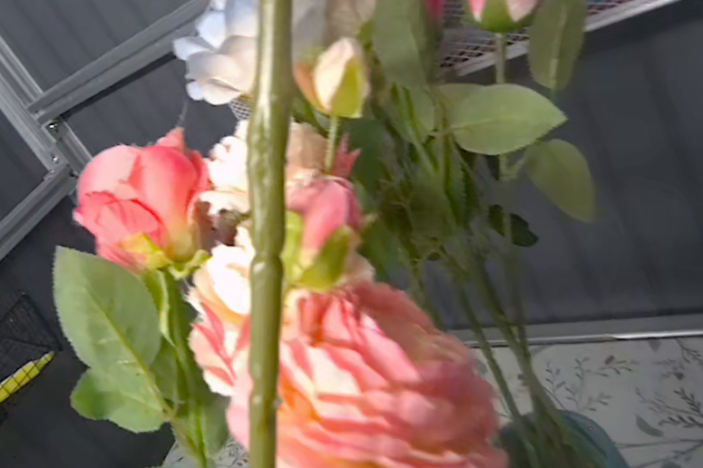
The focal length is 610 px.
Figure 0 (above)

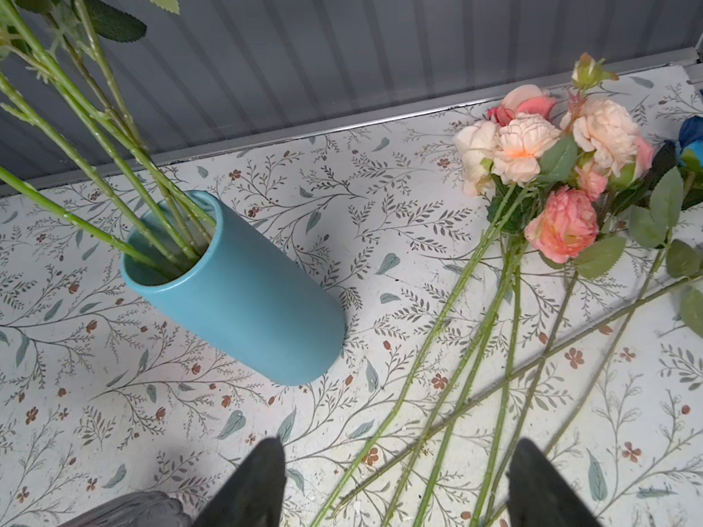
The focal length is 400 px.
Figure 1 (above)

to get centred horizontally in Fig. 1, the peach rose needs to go left.
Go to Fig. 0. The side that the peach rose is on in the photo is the left.
